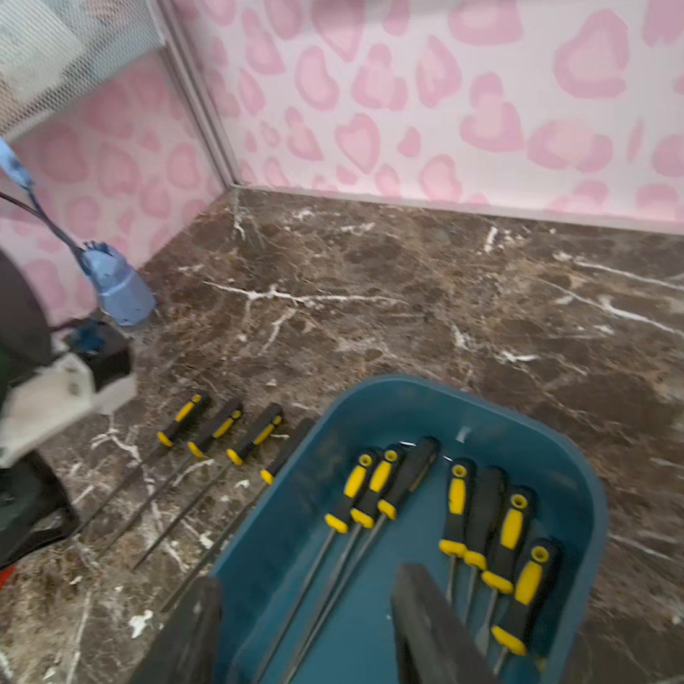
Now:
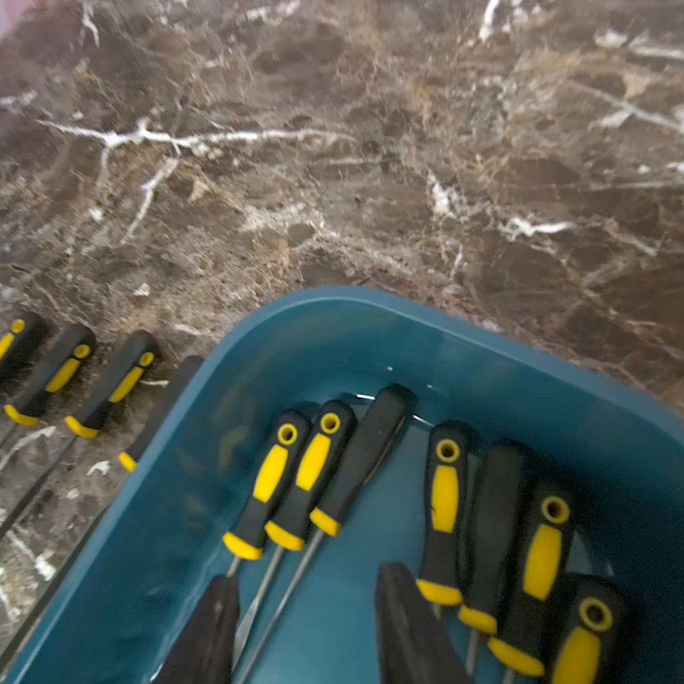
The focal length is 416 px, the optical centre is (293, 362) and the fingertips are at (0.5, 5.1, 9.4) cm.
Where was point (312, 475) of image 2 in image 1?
[379, 483]
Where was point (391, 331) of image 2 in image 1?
[426, 399]
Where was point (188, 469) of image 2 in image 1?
[302, 482]
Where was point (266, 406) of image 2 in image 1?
[352, 446]
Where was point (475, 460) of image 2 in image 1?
[474, 477]
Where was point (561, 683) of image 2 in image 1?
[520, 590]
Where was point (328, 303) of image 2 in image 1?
[396, 383]
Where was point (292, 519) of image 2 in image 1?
[367, 507]
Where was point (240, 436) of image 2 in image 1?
[338, 459]
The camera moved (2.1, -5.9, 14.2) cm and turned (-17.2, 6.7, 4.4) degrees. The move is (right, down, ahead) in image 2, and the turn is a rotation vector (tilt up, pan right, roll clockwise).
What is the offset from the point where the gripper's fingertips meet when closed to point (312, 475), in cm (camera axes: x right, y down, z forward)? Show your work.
In image 1: (379, 483)
Lens distortion: small
Corrected for the turn = (379, 483) rotated by (17.2, -6.7, -4.4) degrees = (331, 349)
Parallax in y = 349 − 475 = -126 px
Pixels from centre = 349 − 362 = -13 px
Depth = (focal length × move down − pixels from centre × move ahead) / parallax = (416 × (-5.9) − (-13) × 14.2) / (-126) = (-2454.4 − (-184.6)) / (-126) = -2269.8 / (-126) = 18.0 cm
Right of the camera ≈ 0.8 cm
Down from the camera ≈ 4.5 cm
From the fingertips = (right, down, depth) − fingertips = (0.8, 4.5, 18.0) − (0.5, 5.1, 9.4) = (0.3, -0.6, 8.6) cm
Would closing now pinch that exact spot? no
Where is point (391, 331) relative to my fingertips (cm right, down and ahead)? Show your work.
In image 1: (426, 399)
Lens distortion: small, but non-square pixels can throw off triangulation
Depth ≈ 14.5 cm
Right of the camera = (x − centre x) × depth / focal length = (391 − 293) × 14.5 / 416 = 3.4 cm
Down from the camera = (y − centre y) × depth / focal length = (331 − 362) × 14.5 / 416 = -1.1 cm
From the fingertips = (right, down, depth) − fingertips = (3.4, -1.1, 14.5) − (0.5, 5.1, 9.4) = (2.9, -6.2, 5.1) cm
Would closing now pinch that exact spot? no
